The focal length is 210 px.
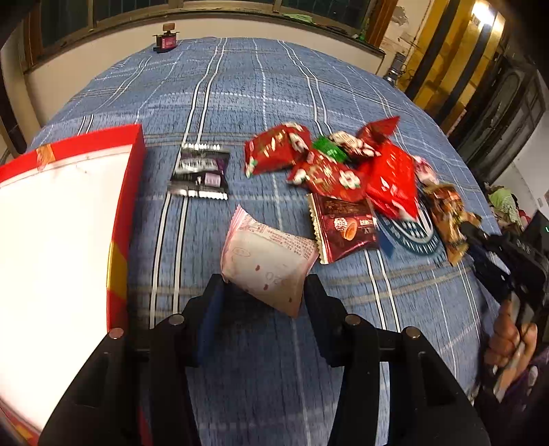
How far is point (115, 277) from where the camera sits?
9.2cm

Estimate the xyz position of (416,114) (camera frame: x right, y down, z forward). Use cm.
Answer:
(38.8, -28.1, 38.1)

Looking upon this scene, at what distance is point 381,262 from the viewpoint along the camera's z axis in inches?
6.19

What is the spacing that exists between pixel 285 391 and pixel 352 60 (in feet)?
5.362

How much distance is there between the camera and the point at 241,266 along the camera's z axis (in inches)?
4.77

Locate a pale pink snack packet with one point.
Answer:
(266, 259)

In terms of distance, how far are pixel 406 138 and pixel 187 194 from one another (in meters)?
0.359

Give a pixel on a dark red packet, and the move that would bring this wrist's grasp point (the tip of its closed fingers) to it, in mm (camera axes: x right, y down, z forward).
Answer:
(345, 226), offset (59, -33, 17)

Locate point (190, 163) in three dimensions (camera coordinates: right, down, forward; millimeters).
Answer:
(-55, -45, 146)

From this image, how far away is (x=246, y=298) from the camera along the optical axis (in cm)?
12.6

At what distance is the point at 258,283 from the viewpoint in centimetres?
12.0

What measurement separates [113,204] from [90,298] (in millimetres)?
71

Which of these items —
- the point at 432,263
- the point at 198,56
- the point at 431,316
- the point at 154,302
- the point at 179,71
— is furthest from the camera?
the point at 198,56

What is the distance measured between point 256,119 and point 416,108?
50.4 cm

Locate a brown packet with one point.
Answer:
(450, 220)

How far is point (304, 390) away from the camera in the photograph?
9.8cm

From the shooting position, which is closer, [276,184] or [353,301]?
[353,301]

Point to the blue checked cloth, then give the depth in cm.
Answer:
[240,103], 23.0 cm

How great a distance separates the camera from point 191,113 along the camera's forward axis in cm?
21.2

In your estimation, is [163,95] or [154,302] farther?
[163,95]

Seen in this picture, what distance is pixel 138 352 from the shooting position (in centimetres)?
6.0
